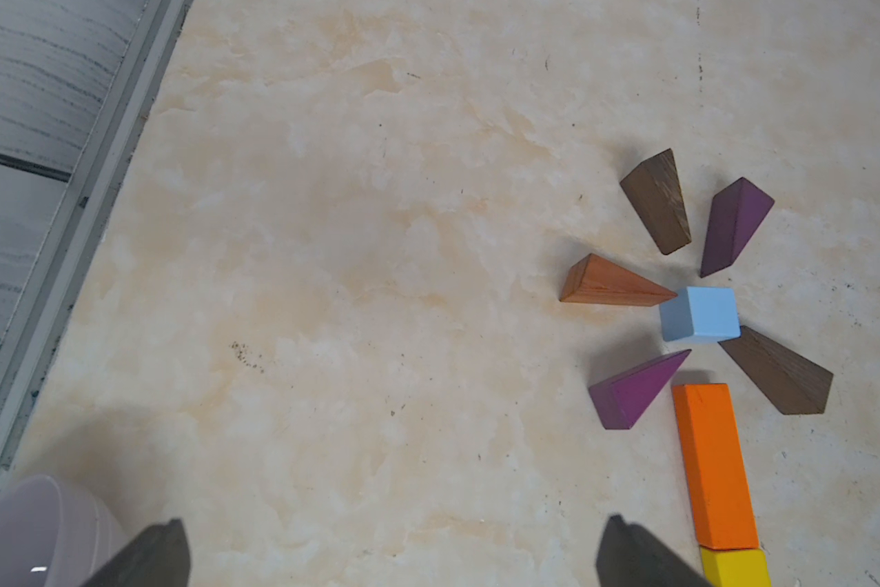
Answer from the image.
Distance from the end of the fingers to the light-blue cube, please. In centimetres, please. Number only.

27.2

